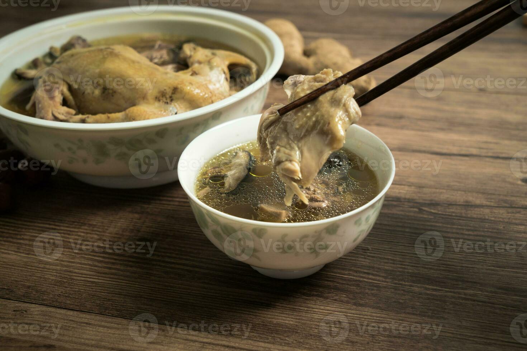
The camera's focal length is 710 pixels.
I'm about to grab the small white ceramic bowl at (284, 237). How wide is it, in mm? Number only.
97

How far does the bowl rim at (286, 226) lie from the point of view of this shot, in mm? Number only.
348

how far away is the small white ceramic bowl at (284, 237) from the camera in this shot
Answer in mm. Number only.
353

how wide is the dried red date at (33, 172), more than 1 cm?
yes

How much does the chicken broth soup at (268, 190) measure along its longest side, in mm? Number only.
103

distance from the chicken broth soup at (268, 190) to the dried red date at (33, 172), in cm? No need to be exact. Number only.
16

